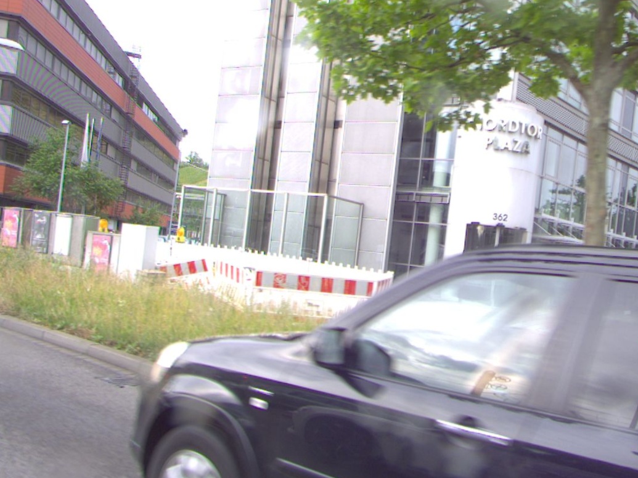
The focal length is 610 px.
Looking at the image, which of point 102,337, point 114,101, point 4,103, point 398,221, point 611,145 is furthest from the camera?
point 114,101

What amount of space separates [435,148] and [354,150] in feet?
21.6

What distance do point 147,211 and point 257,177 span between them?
52.3m

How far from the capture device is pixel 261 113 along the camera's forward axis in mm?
26506

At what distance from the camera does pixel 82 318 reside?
888 centimetres

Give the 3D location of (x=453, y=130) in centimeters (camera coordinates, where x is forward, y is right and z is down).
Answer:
(743, 168, -129)

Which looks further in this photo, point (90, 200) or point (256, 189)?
point (90, 200)

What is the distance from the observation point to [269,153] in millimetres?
26911

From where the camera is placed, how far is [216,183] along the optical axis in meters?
27.6

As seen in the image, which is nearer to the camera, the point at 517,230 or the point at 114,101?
the point at 517,230

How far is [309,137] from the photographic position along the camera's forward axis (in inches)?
974

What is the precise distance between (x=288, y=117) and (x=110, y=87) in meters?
49.6

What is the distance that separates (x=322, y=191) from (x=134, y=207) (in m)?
54.0

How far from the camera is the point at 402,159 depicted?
23.7 meters

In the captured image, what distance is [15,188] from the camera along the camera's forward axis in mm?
46196

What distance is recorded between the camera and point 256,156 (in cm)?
2648

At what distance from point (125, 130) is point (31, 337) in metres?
70.7

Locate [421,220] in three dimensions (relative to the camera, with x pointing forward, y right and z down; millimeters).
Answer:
(24439, 4181, -717)

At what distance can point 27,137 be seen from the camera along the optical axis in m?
49.2

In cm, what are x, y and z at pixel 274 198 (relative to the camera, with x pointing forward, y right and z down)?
(2539, -170, -159)

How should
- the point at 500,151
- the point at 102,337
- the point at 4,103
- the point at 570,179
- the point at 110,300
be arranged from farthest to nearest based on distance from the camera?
1. the point at 4,103
2. the point at 570,179
3. the point at 500,151
4. the point at 110,300
5. the point at 102,337

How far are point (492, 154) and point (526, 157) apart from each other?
3.99 feet
